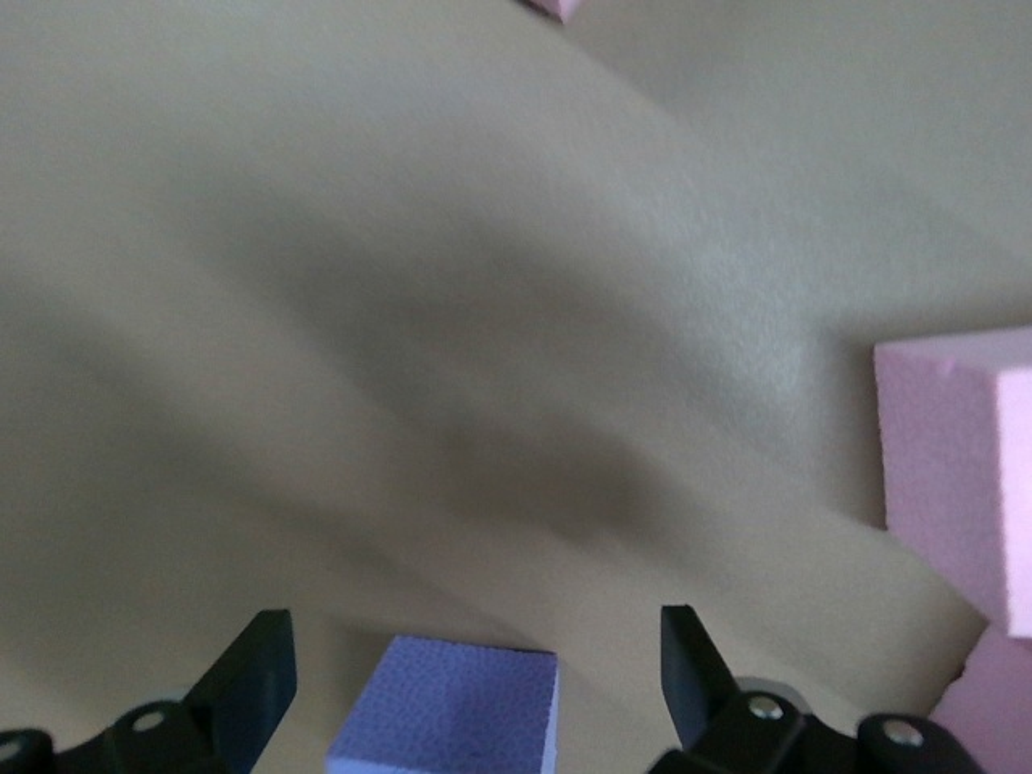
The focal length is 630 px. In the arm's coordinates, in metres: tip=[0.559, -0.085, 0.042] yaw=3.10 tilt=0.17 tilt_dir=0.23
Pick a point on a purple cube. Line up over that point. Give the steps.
Purple cube: at (453, 711)
Going straight down, the gripper lands at: (508, 545)
Gap right in the picture ≈ -0.010 m
Gap up in the picture ≈ -0.036 m
Picture right, in the arm's axes = (cos(yaw), sin(yaw)) = (cos(3.10), sin(3.10)) = (-0.999, 0.042)
Picture up, in the arm's axes = (-sin(yaw), cos(yaw)) = (-0.042, -0.999)
Move = gap right × picture right + gap up × picture up = -0.010 × (-0.999, 0.042) + (-0.036) × (-0.042, -0.999) = (0.012, 0.036) m
Goal = tip + move = (0.559, -0.085) + (0.012, 0.036) = (0.571, -0.049) m
Distance to move = √(0.012² + 0.036²) = 0.038 m
Lined up already (within 0.02 m)? 0.038 ≥ 0.02, so no
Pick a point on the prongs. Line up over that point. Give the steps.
Prongs: at (260, 669)
Going straight down, the gripper lands at: (508, 545)
Gap right in the picture ≈ -0.038 m
Gap up in the picture ≈ 0.006 m, after correcting for the viewing angle (in raw pixels, the point is below the landing spot)
Picture right, in the arm's axes = (cos(yaw), sin(yaw)) = (cos(3.10), sin(3.10)) = (-0.999, 0.042)
Picture up, in the arm's axes = (-sin(yaw), cos(yaw)) = (-0.042, -0.999)
Move = gap right × picture right + gap up × picture up = -0.038 × (-0.999, 0.042) + 0.006 × (-0.042, -0.999) = (0.038, -0.008) m
Goal = tip + move = (0.559, -0.085) + (0.038, -0.008) = (0.597, -0.093) m
Distance to move = √(0.038² + (-0.008)²) = 0.039 m
Lined up already (within 0.02 m)? 0.039 ≥ 0.02, so no
